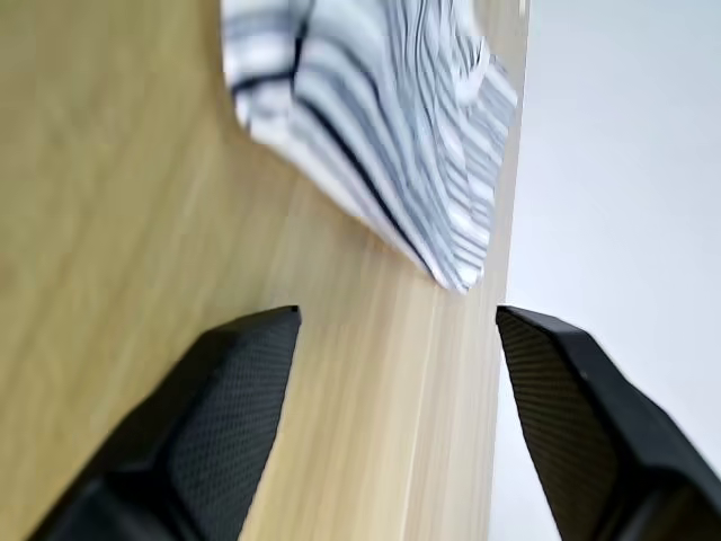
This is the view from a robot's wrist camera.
In the real scene, pixel (272, 319) and pixel (337, 331) are separated by 64 mm, point to point.
The distance from the camera to pixel (211, 251) is 93 mm.
The z-distance from the camera to pixel (99, 219) is 78 mm.
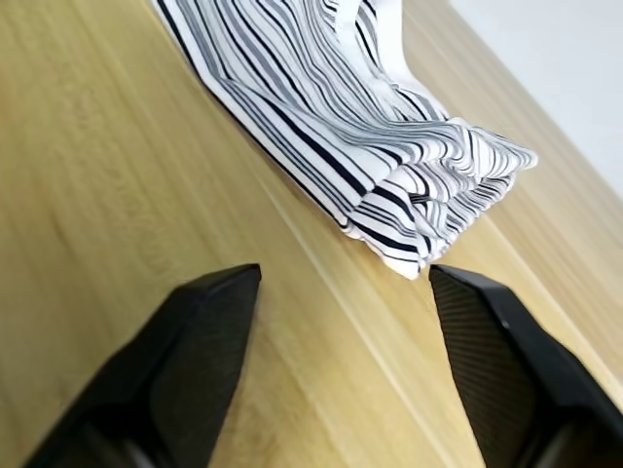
In the real scene, pixel (403, 271) and pixel (65, 122) are separated by 144 mm, point to point.
The distance from the camera to pixel (304, 304) is 116 mm.
The z-distance from the camera to pixel (65, 122) is 105 mm.
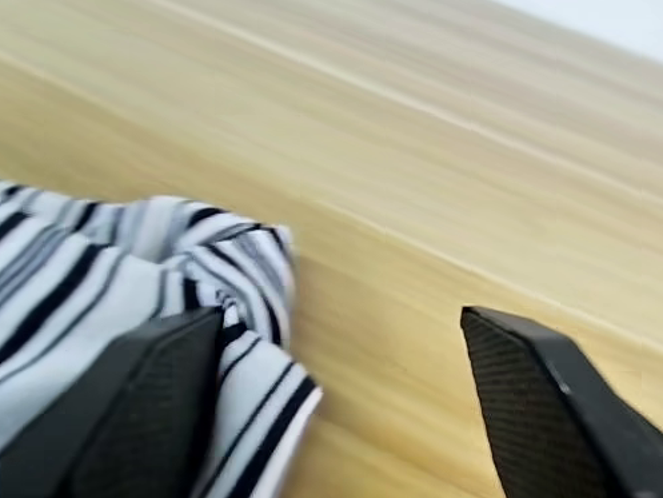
In the real scene, pixel (256, 263) and pixel (184, 494) are separated by 59 mm, point to point.
The distance from the camera to pixel (188, 425) is 74 mm.
The z-distance from the camera to pixel (256, 263) is 113 mm.
